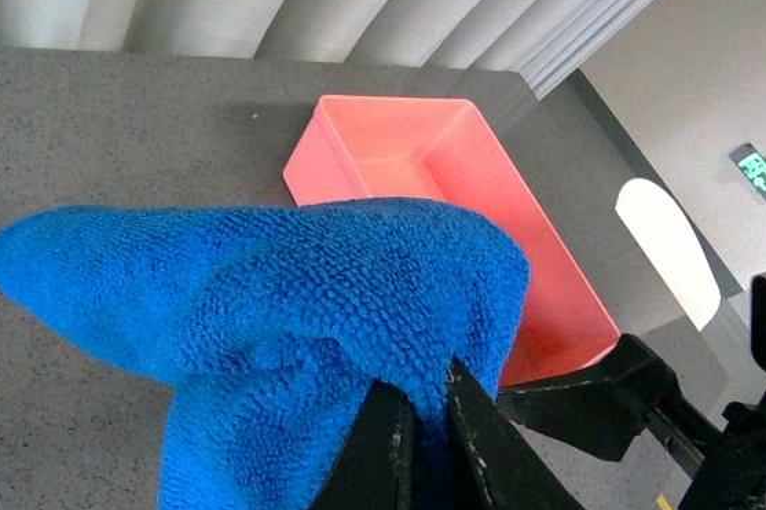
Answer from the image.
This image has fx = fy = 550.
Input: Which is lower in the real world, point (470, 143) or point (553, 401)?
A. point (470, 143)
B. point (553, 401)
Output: A
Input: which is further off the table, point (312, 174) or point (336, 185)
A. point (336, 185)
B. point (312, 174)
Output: A
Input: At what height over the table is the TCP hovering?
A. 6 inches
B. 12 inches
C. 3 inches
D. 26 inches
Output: B
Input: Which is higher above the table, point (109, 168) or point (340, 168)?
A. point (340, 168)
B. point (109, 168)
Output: A
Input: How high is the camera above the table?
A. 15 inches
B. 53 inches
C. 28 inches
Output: A
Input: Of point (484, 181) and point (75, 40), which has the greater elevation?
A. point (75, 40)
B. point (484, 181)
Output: B
